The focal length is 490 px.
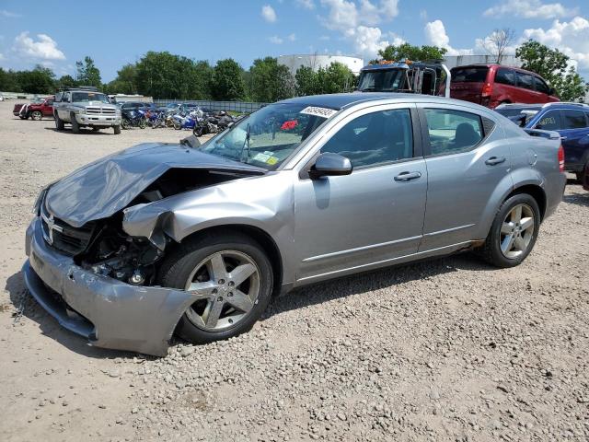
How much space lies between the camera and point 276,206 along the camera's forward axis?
3.35m

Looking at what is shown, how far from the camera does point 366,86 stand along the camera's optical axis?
14562mm

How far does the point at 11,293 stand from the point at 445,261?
4.13 meters

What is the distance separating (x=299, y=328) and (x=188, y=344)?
2.75ft

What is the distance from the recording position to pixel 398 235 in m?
4.01

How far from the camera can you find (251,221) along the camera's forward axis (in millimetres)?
3238

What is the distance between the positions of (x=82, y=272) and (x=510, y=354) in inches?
115

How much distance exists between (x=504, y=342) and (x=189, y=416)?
230cm

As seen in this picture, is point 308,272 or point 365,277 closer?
point 308,272

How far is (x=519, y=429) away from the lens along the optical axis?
102 inches

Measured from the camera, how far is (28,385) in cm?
280

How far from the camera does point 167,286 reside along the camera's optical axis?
3039 millimetres

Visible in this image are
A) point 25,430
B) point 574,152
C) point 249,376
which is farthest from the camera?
point 574,152

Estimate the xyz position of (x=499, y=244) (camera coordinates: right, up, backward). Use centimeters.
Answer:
(202, -23, -479)

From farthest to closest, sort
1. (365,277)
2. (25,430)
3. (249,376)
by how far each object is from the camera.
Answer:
(365,277) → (249,376) → (25,430)

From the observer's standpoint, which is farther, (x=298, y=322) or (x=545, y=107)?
(x=545, y=107)

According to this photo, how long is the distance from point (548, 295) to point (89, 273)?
12.6ft

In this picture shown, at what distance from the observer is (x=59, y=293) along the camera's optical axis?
3152 millimetres

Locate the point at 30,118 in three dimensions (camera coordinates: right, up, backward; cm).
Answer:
(-1771, 689, -3262)

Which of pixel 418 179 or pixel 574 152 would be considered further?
pixel 574 152

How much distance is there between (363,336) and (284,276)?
72 cm

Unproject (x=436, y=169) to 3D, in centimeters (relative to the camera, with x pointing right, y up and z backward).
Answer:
(120, 43, -411)

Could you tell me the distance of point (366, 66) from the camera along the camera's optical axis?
15086mm
